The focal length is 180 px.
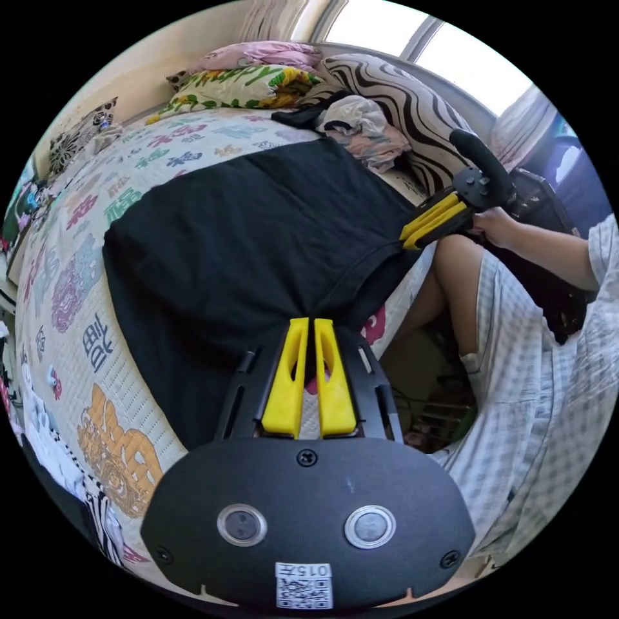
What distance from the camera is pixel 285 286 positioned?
23.4 cm

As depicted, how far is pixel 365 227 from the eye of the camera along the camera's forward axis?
30.9 centimetres

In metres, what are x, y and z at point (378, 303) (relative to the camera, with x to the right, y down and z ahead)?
(0.102, -0.020, 0.271)

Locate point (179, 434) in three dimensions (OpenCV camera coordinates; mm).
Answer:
(-157, 139, 151)

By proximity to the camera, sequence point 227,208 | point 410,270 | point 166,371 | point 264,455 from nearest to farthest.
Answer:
point 264,455
point 166,371
point 227,208
point 410,270

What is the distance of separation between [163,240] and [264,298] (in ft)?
0.562

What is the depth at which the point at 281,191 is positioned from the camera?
0.291 meters

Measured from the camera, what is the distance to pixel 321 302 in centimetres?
23.3

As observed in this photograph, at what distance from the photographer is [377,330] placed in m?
0.283

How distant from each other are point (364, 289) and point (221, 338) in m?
0.206

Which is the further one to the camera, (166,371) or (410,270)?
(410,270)

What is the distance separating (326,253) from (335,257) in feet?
0.049

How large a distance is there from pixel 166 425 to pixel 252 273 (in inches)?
8.98

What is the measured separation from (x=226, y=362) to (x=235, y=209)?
227 millimetres

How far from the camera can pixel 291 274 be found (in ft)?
0.788

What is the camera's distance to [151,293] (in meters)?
0.173

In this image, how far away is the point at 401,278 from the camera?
1.005 feet

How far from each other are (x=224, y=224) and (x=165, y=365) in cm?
20.6

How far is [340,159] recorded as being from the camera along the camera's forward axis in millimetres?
374

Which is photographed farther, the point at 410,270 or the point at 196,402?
the point at 410,270

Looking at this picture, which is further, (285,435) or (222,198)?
(222,198)

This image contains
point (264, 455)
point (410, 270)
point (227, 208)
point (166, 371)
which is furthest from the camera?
point (410, 270)

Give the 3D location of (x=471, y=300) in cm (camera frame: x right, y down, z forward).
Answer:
(35.7, -3.6, 31.3)
